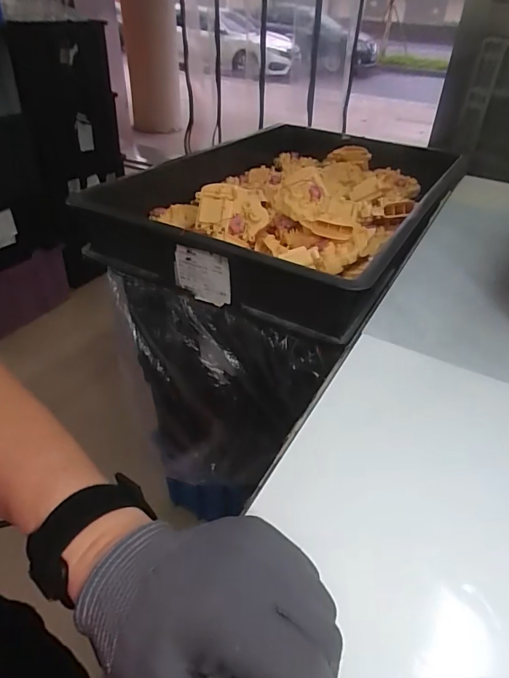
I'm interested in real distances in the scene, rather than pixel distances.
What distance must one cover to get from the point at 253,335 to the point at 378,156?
0.528 meters

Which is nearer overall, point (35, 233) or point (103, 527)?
point (103, 527)

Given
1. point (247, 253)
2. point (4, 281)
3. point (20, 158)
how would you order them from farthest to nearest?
point (4, 281), point (20, 158), point (247, 253)

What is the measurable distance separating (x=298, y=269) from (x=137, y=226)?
0.209 m

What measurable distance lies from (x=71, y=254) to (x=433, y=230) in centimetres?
131.3

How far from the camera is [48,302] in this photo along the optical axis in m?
1.553

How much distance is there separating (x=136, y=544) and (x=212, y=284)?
0.360 meters

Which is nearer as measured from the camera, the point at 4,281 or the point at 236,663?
the point at 236,663

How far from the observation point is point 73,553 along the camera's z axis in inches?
8.76

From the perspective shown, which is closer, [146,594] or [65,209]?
[146,594]

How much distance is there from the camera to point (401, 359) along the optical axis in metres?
0.387

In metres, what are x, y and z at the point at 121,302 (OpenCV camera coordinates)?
(-0.188, -0.053, 0.637)

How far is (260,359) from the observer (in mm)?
537

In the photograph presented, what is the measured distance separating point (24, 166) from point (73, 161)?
274 millimetres

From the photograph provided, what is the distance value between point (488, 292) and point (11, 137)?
137.9cm

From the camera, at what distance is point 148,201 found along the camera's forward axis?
2.183 feet

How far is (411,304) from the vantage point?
43.2 cm

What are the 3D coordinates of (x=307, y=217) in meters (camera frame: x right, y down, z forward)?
(0.066, -0.151, 0.542)

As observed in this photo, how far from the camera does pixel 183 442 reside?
722 mm

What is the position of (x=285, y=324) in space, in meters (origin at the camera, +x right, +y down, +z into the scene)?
(0.036, -0.016, 0.499)

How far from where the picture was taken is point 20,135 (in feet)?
4.311

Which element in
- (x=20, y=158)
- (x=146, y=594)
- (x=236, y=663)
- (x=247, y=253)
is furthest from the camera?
(x=20, y=158)

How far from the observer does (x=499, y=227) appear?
1.833 feet
